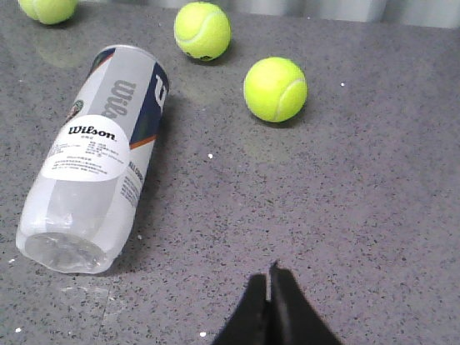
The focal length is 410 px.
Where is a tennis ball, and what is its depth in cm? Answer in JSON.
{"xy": [202, 31], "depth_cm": 47.3}
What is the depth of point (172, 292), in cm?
31.3
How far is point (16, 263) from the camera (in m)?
0.319
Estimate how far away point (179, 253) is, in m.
0.335
